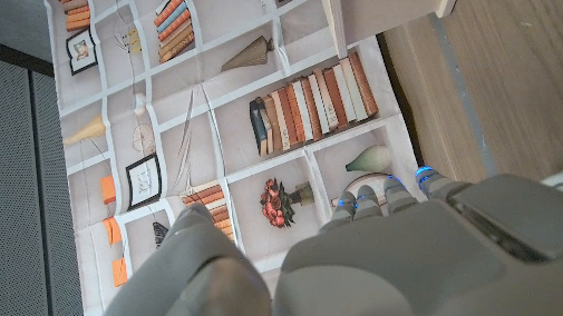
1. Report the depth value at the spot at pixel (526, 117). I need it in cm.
approx. 16.5 centimeters
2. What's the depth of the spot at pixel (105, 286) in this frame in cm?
approx. 63.3 centimeters
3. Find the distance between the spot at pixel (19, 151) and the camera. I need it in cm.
approx. 118.9 centimeters
